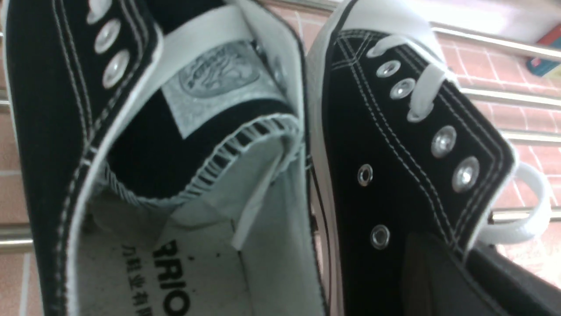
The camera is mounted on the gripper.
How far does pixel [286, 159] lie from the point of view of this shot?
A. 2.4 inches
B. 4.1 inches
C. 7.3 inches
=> B
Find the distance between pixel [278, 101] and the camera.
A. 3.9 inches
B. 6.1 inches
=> A
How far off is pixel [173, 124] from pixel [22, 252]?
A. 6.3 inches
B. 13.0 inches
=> A
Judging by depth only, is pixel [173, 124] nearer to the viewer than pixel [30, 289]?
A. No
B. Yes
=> B
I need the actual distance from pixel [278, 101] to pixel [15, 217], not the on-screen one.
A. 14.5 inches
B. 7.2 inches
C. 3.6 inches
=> B
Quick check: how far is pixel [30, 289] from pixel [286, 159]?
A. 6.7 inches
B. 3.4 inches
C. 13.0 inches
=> A
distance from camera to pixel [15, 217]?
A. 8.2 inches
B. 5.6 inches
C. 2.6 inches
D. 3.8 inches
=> A
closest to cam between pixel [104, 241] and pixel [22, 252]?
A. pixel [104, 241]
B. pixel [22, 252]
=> A
